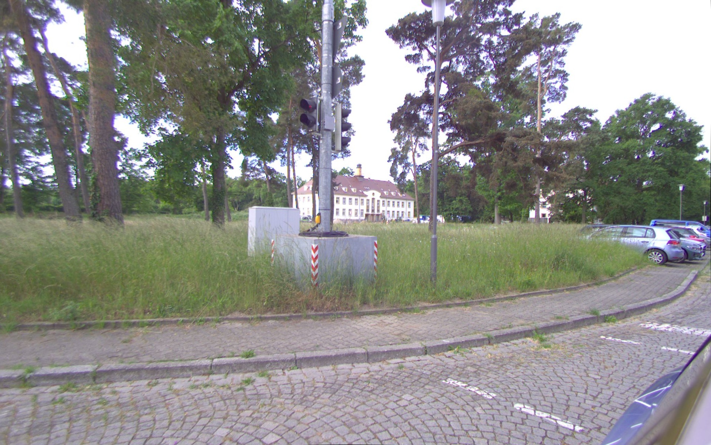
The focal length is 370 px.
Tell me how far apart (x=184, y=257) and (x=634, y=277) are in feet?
35.8

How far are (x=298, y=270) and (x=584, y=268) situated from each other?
23.5ft

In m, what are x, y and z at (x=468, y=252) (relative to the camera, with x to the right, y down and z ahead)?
(2.60, 0.73, 8.10)

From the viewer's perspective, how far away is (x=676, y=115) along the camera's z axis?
67.7m

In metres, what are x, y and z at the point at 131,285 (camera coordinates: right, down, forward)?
(-3.24, 0.95, 5.43)

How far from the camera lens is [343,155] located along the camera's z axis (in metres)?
58.9

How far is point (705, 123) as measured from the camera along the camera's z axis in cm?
6689

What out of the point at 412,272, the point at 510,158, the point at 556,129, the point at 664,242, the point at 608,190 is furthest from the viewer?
the point at 608,190

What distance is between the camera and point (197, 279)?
19.2 feet

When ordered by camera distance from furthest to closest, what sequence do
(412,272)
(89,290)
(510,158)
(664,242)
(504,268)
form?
(510,158), (664,242), (504,268), (412,272), (89,290)

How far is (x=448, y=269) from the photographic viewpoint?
7024mm

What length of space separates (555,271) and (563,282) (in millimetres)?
325

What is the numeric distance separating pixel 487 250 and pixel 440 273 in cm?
231

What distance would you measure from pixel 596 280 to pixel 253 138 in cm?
1582

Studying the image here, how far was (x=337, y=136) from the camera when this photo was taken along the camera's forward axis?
22.5 ft

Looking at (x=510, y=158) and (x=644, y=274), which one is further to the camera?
(x=510, y=158)

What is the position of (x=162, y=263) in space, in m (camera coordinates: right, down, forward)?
(-3.13, 0.71, 6.10)

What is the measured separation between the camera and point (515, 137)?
1650cm

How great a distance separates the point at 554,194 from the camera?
6033cm

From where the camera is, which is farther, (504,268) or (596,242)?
(596,242)

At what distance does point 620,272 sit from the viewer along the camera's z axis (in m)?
9.97

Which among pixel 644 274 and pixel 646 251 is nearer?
pixel 644 274

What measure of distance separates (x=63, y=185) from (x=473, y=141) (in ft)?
58.9
